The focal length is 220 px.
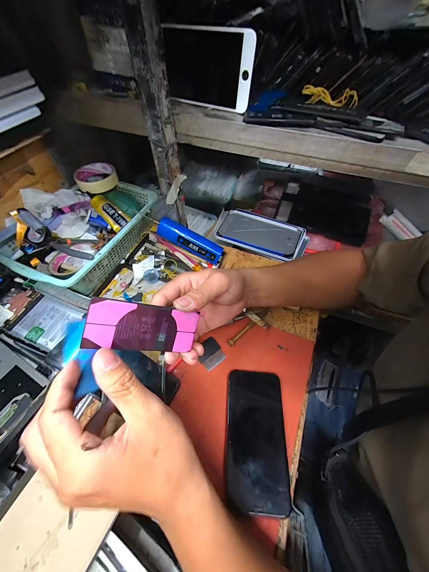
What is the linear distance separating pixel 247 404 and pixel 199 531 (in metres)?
0.147

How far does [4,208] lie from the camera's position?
0.377 metres

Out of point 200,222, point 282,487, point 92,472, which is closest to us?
point 92,472

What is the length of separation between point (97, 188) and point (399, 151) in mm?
509

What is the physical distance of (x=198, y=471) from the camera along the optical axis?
171 mm

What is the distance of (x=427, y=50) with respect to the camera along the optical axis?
222mm

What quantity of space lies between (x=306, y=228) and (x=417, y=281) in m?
0.279

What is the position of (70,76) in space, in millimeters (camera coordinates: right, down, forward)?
(-223, -324, 335)

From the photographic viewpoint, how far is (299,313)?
38.1cm

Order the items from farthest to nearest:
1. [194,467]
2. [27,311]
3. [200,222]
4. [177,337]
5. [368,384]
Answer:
[200,222] → [368,384] → [27,311] → [177,337] → [194,467]

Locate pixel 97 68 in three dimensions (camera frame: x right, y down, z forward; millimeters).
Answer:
(-177, -328, 328)

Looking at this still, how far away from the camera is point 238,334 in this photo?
0.355m

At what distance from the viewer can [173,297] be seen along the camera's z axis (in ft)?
0.779

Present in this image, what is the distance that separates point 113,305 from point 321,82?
37.1cm

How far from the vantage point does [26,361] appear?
0.254 meters

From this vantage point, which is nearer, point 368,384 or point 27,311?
point 27,311

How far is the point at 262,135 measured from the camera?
11.23 inches

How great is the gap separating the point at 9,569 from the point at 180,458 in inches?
7.42

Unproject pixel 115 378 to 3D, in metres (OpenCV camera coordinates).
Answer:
(-0.074, 0.069, 0.162)

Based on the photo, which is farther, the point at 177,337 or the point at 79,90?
the point at 79,90

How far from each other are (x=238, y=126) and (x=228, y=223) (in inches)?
9.19

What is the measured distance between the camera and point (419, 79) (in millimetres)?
242

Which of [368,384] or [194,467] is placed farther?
[368,384]
